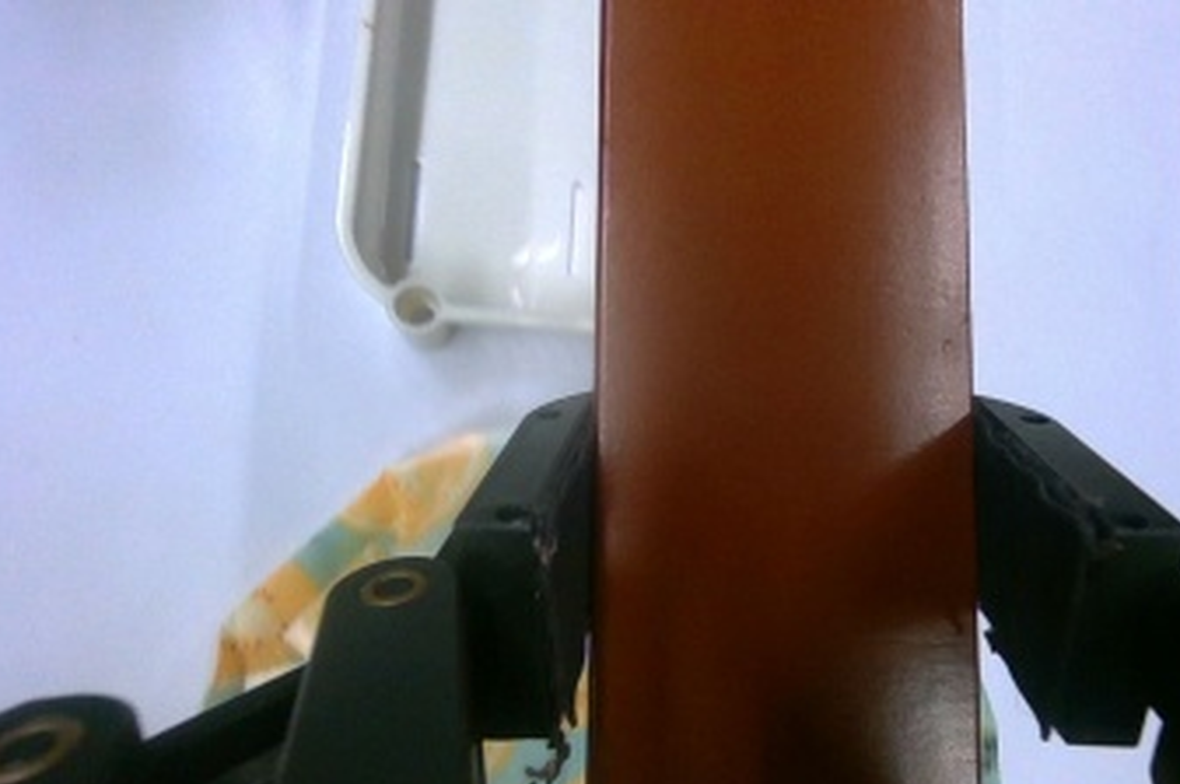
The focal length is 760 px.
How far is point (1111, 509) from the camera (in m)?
0.067
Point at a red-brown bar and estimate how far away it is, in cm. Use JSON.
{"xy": [786, 705], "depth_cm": 8.0}
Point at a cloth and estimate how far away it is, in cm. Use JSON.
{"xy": [393, 523], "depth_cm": 24.1}
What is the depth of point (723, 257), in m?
0.084
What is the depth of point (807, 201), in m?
0.085
